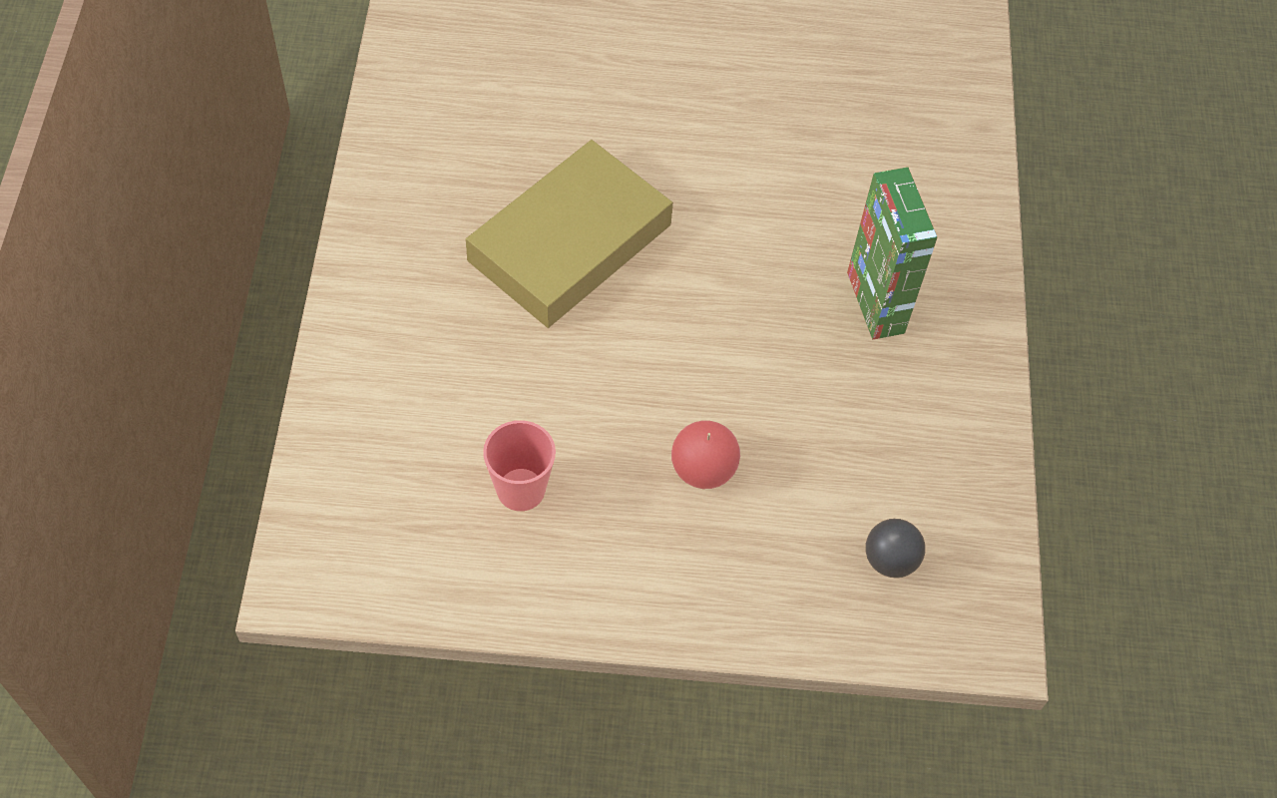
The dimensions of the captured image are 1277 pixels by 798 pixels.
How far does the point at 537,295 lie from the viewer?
5.477 feet

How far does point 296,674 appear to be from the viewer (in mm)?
2169

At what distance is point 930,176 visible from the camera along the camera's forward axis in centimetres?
182.4

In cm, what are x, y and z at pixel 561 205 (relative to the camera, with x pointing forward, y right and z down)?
(172.8, -8.2, -20.5)

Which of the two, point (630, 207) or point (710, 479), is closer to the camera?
point (710, 479)

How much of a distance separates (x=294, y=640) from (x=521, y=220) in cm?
49.6

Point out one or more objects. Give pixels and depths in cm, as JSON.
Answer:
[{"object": "cup", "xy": [520, 462], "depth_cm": 160.2}, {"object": "box", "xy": [891, 252], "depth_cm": 159.7}]

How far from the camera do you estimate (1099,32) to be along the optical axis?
2.819m

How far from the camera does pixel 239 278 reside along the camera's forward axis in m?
2.414

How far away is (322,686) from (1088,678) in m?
1.031

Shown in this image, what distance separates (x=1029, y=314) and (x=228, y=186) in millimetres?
1211

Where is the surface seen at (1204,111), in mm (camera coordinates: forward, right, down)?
(2738, 950, -483)

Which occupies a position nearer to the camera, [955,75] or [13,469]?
[13,469]

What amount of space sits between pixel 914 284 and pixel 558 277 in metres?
0.362

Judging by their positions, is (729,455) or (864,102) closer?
(729,455)

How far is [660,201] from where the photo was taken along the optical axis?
5.698 ft

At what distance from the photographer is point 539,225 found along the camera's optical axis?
1714mm

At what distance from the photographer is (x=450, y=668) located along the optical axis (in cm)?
218.3
